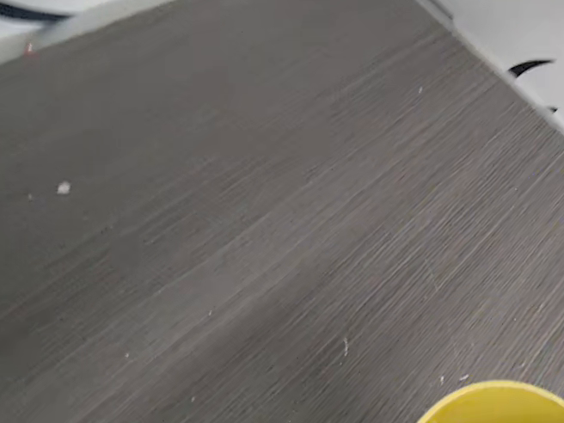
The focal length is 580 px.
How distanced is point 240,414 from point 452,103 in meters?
0.347

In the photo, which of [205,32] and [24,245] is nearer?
[24,245]

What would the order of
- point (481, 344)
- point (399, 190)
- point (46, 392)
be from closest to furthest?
1. point (46, 392)
2. point (481, 344)
3. point (399, 190)

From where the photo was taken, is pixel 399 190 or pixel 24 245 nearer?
pixel 24 245

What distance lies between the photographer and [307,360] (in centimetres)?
38.7

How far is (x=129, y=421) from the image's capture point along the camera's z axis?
0.355m

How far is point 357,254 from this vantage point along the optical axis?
441 mm

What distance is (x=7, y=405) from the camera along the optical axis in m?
0.354

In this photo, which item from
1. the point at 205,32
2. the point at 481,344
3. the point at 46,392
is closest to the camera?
the point at 46,392

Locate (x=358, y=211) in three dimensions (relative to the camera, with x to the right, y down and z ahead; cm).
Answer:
(6.5, 0.1, 46.5)

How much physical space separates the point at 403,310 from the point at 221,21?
298mm

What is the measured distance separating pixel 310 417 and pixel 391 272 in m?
0.126

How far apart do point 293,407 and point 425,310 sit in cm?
12.3

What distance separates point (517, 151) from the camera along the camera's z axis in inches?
21.03

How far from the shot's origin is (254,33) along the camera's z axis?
561 mm

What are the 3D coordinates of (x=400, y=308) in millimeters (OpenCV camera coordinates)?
(89, 67, 419)

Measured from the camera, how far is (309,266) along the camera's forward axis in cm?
43.0

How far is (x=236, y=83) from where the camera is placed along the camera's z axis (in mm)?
522

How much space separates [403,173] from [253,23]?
19.0 cm

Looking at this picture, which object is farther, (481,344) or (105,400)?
(481,344)

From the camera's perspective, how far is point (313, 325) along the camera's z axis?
0.404m

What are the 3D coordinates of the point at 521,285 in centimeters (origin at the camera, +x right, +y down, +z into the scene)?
(19.9, 5.6, 44.6)
